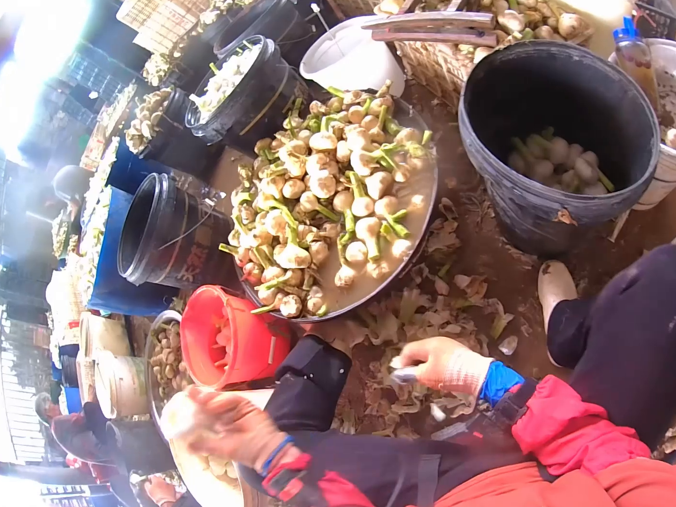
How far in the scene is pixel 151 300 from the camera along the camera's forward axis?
4.079 feet

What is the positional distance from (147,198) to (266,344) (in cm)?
78.3

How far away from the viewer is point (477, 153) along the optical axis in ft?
1.160

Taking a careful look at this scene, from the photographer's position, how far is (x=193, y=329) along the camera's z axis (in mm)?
811

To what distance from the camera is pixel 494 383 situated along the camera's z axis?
0.967ft

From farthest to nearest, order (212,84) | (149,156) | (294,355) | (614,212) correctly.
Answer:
(149,156) → (212,84) → (294,355) → (614,212)

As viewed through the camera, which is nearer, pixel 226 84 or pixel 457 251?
pixel 457 251

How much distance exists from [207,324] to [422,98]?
978 millimetres

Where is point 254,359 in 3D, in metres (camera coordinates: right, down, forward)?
(-0.227, 0.274, 0.731)

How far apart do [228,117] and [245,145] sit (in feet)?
0.495

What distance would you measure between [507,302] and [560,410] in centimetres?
40.2

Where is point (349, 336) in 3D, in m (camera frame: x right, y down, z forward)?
(0.024, 0.197, 0.693)

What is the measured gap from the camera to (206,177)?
1466 millimetres

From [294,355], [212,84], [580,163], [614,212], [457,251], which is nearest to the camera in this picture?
[614,212]

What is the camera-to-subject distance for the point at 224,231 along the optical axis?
101.0cm

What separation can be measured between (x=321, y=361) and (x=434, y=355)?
0.274 metres

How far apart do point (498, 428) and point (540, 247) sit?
0.415 m

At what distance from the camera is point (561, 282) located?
49.5 centimetres

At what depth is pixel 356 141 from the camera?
61.4 cm

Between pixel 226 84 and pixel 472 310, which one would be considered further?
pixel 226 84

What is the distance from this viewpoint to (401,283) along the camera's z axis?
0.725 m

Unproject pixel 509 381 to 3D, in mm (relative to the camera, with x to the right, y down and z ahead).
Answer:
(200, 156, 291)

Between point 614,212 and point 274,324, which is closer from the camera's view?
point 614,212
